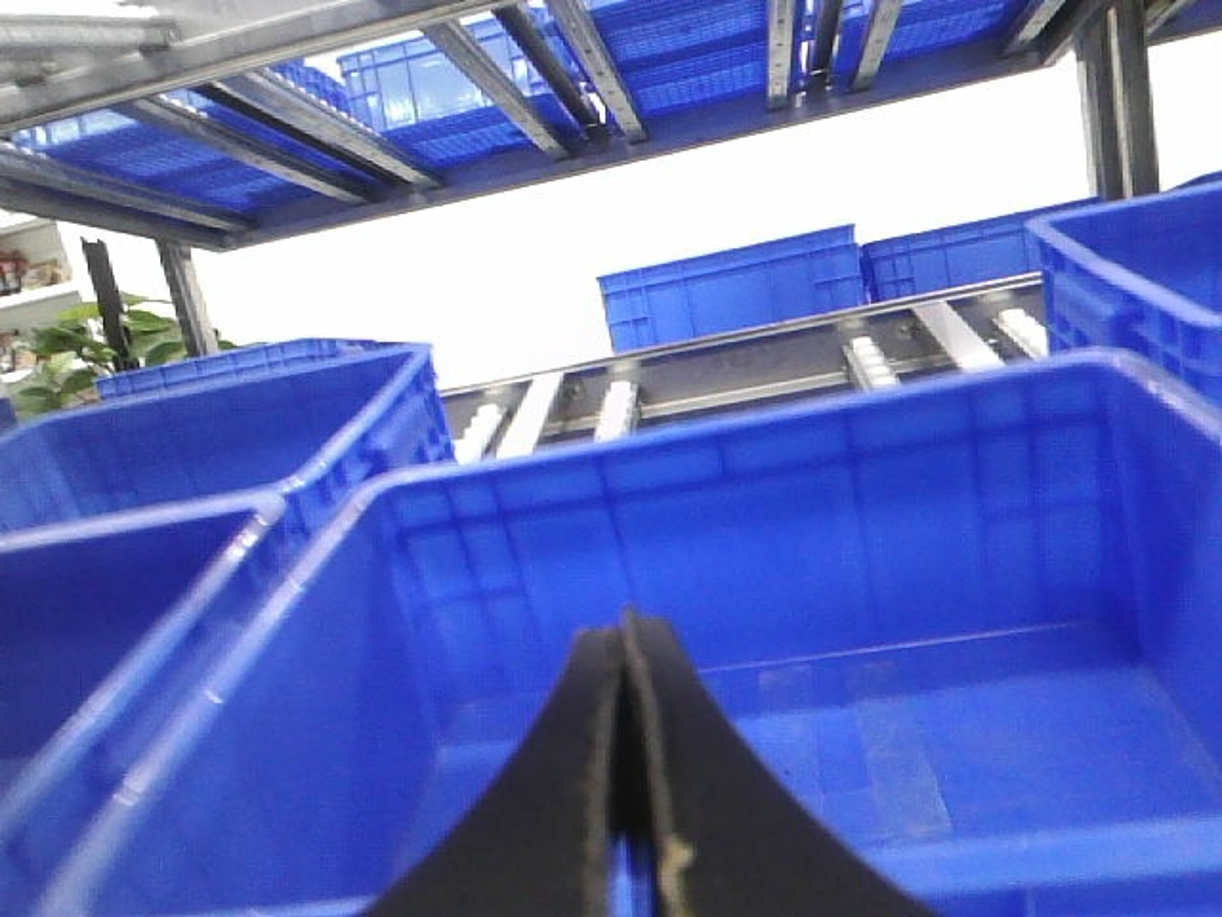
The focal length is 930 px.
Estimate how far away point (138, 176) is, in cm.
173.3
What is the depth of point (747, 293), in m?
1.45
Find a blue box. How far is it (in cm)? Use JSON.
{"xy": [312, 430], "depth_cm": 88.8}
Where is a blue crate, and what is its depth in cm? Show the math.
Position in the image: (804, 276)
Edges: (608, 315), (860, 263)
Size in the image = √((860 − 608)² + (315 − 263)²) = 257 px
Physical size ≈ 39.4 cm
Distance from the camera = focal length × physical size / size in the image = 930 × 39.4 / 257 = 142.6 cm
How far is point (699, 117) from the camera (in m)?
1.88
